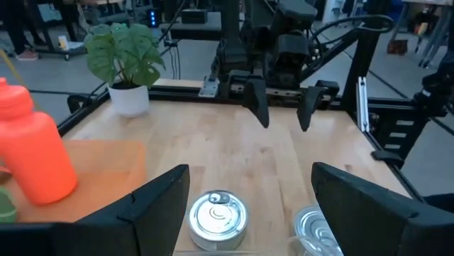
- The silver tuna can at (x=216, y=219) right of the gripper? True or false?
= false
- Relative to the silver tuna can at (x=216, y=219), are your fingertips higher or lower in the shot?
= higher
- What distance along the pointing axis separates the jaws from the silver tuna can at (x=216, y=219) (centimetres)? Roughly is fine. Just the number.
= 16
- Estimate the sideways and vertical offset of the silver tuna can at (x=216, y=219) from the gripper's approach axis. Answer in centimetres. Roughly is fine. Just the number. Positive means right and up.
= (-3, -17)
